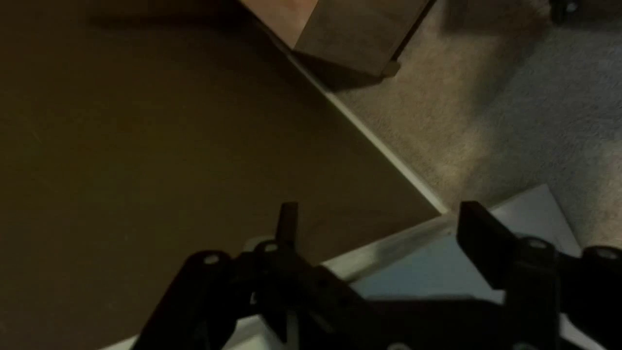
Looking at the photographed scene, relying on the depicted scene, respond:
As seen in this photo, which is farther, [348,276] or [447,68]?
[447,68]

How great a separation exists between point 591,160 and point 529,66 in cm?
30.1

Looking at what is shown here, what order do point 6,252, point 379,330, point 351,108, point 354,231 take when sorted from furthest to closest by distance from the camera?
point 351,108, point 354,231, point 6,252, point 379,330

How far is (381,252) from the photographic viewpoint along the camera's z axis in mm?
698

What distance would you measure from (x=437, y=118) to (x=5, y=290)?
1136 millimetres

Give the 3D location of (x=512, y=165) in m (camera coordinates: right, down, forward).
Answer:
(0.578, -0.034, 1.034)

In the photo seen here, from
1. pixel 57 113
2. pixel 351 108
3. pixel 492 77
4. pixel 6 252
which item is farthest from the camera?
pixel 351 108

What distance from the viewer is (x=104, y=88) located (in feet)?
2.12

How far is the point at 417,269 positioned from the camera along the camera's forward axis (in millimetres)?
707

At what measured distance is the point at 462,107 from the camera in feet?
3.70

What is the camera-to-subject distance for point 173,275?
1.431ft

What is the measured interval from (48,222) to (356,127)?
0.89 metres

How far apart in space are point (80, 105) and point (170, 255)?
32.0 centimetres

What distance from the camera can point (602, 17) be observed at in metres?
0.89

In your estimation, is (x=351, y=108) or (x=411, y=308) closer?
(x=411, y=308)

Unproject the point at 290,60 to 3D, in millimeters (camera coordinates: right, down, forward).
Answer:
(-85, -431, 1315)

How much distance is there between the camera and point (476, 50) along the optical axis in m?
1.09

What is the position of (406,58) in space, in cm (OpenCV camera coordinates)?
(32.7, -41.5, 124.7)

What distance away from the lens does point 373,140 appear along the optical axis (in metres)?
1.15

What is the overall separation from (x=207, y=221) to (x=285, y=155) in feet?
0.97

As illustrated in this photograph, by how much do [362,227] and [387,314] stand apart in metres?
0.66

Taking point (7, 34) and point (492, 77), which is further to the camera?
point (492, 77)

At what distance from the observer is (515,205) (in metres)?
0.90
